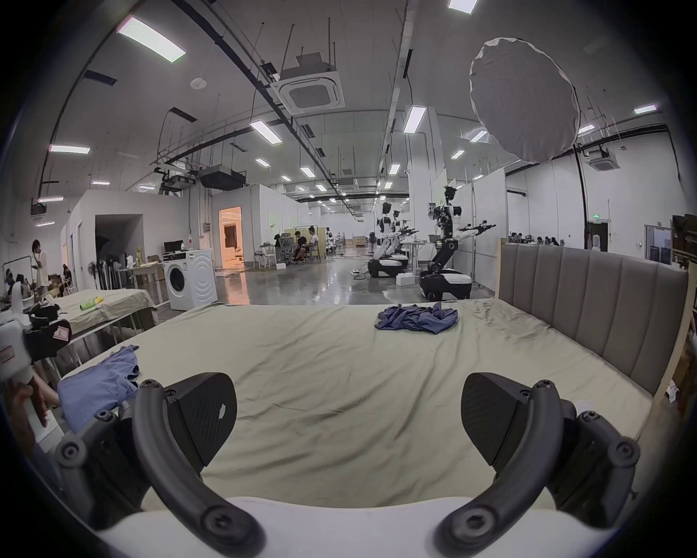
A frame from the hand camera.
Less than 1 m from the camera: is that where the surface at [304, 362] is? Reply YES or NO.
YES
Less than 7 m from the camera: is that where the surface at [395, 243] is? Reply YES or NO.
YES
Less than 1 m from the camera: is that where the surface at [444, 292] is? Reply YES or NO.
NO
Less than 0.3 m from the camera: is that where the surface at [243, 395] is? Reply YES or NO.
NO
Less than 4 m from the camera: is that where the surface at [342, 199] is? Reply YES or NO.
NO
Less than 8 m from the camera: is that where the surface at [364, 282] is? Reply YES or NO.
YES
